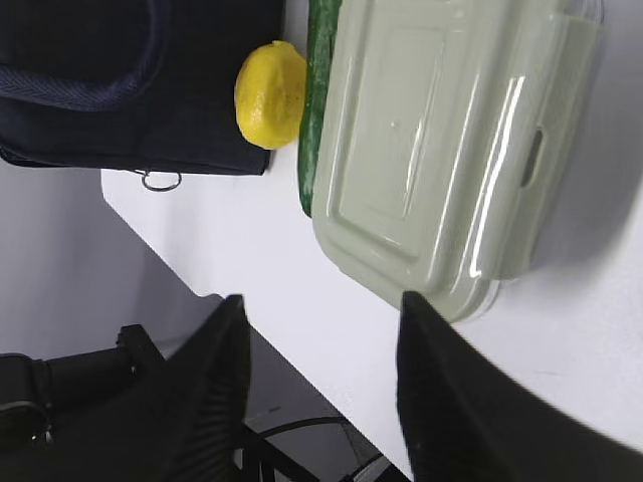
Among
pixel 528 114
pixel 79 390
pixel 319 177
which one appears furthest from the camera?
pixel 79 390

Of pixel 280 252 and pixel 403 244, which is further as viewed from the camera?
pixel 280 252

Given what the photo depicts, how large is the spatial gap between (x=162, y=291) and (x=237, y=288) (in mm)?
660

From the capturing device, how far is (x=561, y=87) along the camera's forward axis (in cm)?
14.9

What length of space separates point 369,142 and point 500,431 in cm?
14.8

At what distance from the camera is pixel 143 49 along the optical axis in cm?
24.9

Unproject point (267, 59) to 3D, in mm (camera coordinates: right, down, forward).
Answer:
(-35, -102, 308)

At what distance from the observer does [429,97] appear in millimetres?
174

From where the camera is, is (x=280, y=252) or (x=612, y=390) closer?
(x=612, y=390)

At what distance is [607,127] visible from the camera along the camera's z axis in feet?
0.602

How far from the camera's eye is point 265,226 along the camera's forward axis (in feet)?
1.301

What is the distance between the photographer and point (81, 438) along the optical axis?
6.6 cm

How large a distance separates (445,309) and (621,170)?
3.22 inches

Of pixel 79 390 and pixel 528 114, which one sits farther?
pixel 79 390

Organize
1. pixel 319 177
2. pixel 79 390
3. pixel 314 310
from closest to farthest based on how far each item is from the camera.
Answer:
pixel 319 177 < pixel 314 310 < pixel 79 390

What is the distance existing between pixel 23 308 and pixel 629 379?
38.85 inches

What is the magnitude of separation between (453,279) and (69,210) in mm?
899

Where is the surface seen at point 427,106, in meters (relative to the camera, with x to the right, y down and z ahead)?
(0.037, -0.041, 0.175)

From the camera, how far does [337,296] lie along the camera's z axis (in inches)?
12.81

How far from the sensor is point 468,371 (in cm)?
8.4

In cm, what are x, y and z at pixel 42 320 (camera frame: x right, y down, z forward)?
(-52.7, 18.3, 93.1)

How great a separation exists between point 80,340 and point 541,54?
3.385 feet

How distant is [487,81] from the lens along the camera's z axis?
0.507 feet
